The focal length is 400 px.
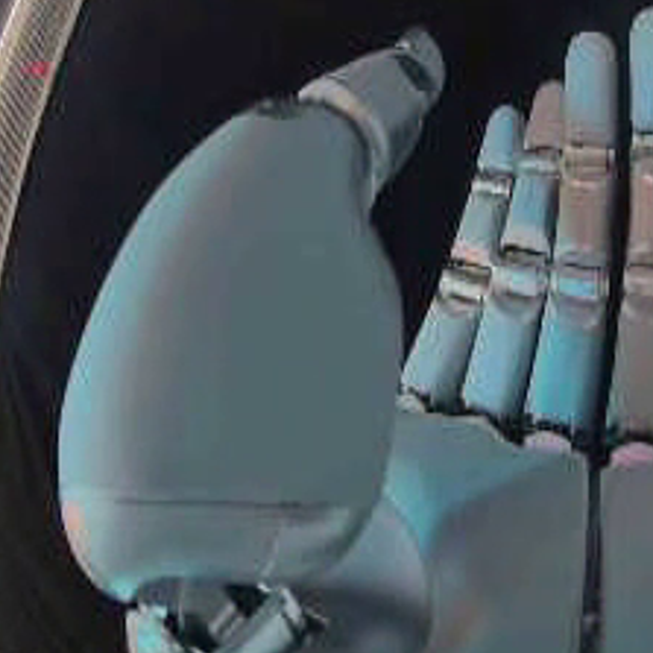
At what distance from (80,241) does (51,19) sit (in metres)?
0.68

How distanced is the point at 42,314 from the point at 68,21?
787mm

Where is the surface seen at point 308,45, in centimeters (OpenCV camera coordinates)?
(-4.4, -43.3, 68.9)

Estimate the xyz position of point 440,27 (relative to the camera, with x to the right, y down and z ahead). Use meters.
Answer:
(0.193, -0.404, 0.573)

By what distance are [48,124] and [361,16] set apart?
1071 millimetres

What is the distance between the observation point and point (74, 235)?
0.95m

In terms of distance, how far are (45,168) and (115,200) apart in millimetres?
410

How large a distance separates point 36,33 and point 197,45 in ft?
2.37

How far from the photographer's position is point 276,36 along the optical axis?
72.2 centimetres

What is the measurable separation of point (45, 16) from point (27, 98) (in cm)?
23.4

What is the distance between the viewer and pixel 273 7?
2.384ft

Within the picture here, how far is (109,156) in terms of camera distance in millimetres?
909

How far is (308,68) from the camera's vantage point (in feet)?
2.25

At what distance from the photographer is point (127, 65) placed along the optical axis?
910 millimetres

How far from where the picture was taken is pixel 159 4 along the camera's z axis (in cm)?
88.1

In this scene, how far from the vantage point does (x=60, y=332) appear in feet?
3.18

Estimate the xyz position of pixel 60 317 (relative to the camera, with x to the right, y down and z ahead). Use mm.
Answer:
(-717, 25, 968)

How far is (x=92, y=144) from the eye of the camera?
37.16 inches
